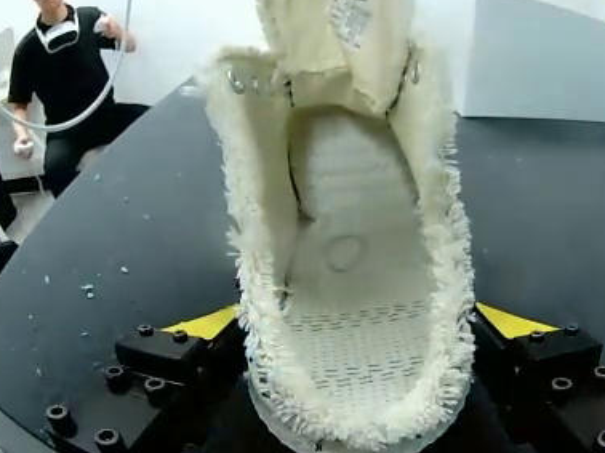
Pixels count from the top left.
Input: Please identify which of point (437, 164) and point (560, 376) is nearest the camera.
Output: point (560, 376)
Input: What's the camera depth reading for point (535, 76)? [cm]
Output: 27.8
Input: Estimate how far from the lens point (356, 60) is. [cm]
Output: 15.6
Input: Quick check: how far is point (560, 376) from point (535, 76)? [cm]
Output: 35.6
